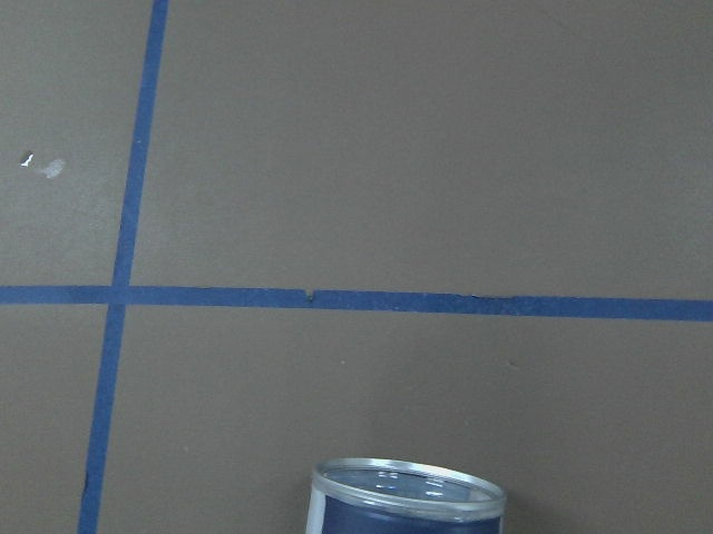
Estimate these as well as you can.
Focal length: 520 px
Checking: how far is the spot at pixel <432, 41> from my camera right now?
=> About 28.4 centimetres.
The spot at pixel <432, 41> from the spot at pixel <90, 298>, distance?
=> About 23.1 centimetres.
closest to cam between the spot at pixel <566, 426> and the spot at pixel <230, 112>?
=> The spot at pixel <566, 426>.
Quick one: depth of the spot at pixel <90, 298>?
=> About 27.3 centimetres.
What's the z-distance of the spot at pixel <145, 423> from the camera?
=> About 25.8 centimetres.
